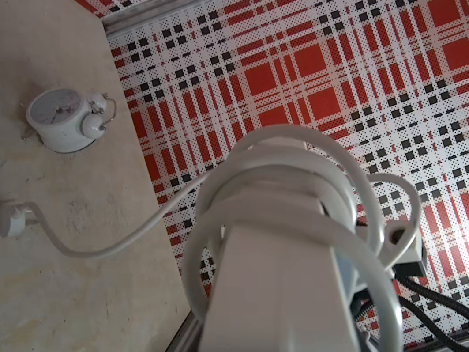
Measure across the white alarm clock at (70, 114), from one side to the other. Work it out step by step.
True span ≈ 8.4 cm
Edges: (65, 152), (74, 90)
Apparent span = √((74 - 65)² + (152 - 90)²) = 63 px
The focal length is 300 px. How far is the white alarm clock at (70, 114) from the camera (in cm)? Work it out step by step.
Distance = focal length × true span / apparent span = 300 × 8.4 / 63 = 40.0 cm
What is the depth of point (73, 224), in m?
0.447
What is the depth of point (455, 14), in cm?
79.0
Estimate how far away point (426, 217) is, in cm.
78.7
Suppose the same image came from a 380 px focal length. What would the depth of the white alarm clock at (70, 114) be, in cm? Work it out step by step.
Distance = focal length × true span / apparent span = 380 × 8.4 / 63 = 50.7 cm
